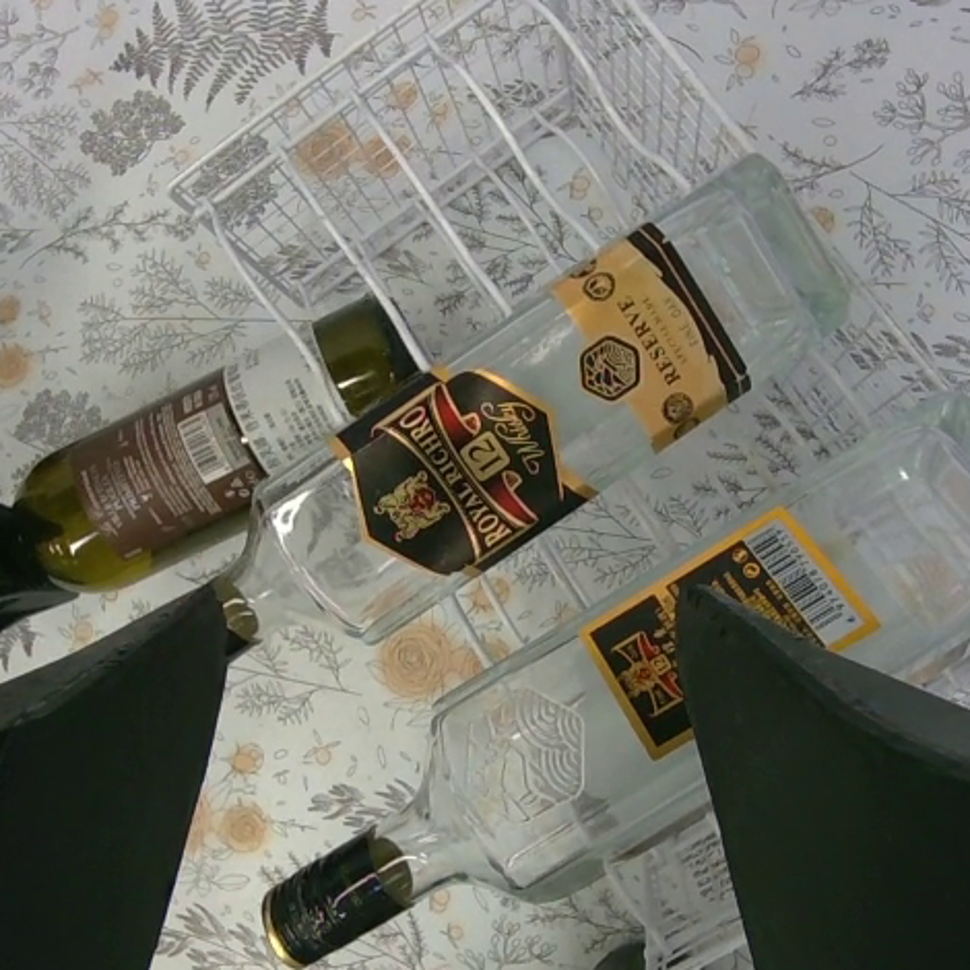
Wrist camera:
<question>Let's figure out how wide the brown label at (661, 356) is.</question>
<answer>~4.3 cm</answer>
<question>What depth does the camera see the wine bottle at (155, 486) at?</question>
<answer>~35.6 cm</answer>
